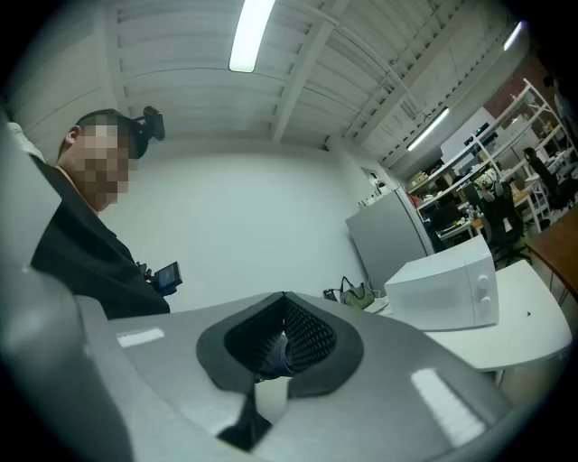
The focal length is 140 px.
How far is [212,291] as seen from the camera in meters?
0.668

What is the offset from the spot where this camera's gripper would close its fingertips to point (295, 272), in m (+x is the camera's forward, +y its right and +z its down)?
(0.781, 0.059, 0.250)

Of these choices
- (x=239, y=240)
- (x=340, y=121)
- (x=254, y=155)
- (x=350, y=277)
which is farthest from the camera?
(x=340, y=121)

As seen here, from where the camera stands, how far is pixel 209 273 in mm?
702

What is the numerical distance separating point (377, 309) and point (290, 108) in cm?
181.3

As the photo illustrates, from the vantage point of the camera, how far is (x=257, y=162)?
1209 mm

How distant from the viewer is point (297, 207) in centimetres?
113.5

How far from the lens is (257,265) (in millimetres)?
826

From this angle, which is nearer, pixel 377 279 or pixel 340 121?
pixel 377 279

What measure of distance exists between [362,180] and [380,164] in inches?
83.83

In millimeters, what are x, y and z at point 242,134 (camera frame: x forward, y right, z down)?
(1375, -533, -1092)

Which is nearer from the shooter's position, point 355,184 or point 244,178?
point 244,178

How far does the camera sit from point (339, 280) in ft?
3.201

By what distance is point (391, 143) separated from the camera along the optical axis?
2141 millimetres

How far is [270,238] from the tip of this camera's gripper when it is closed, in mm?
836

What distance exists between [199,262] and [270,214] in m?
0.584

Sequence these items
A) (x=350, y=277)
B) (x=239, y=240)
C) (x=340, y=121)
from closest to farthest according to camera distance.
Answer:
(x=239, y=240) → (x=350, y=277) → (x=340, y=121)

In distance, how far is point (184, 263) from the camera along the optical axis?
672 millimetres

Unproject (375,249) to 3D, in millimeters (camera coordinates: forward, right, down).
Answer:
(909, 649, 161)

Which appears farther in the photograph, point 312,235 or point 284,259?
point 312,235

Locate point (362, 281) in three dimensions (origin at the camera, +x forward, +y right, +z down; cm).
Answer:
(105.3, 64.7, 46.2)

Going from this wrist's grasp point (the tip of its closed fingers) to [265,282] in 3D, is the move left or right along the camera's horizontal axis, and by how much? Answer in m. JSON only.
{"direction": "left", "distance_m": 0.133}

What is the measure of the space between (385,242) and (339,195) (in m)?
0.752

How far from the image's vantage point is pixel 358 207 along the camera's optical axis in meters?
1.461

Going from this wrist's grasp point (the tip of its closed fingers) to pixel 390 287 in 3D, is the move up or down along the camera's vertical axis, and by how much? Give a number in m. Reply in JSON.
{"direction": "down", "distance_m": 0.194}

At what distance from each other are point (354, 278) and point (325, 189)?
3.012ft

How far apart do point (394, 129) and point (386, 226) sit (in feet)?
7.822
